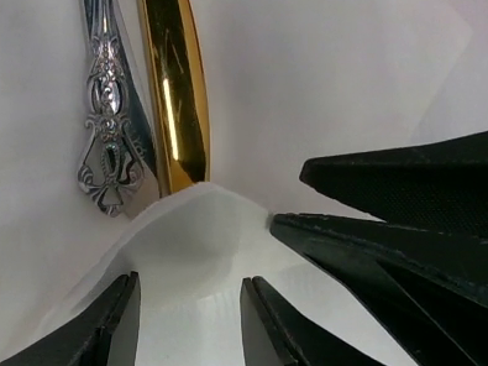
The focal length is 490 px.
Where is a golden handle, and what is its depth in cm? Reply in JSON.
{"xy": [178, 88], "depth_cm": 15.4}
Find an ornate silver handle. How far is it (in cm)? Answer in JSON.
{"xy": [109, 170], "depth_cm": 15.2}
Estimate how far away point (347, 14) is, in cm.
17.7
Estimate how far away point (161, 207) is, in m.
0.153
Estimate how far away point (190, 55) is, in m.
0.153
